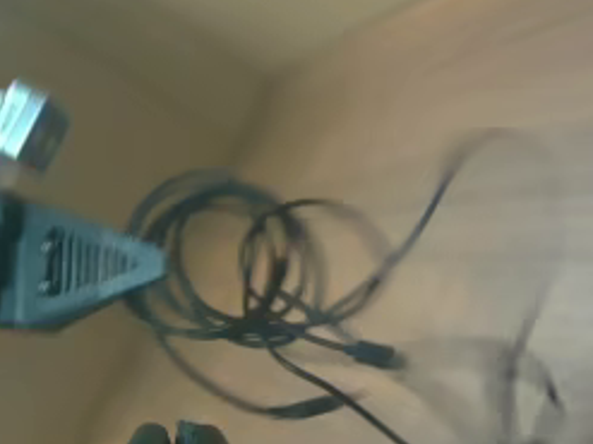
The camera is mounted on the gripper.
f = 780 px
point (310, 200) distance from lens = 78.6 cm
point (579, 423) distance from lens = 39.0 cm
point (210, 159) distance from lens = 112.0 cm
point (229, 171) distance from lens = 108.8 cm
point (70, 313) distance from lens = 38.7 cm
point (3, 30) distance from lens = 101.3 cm
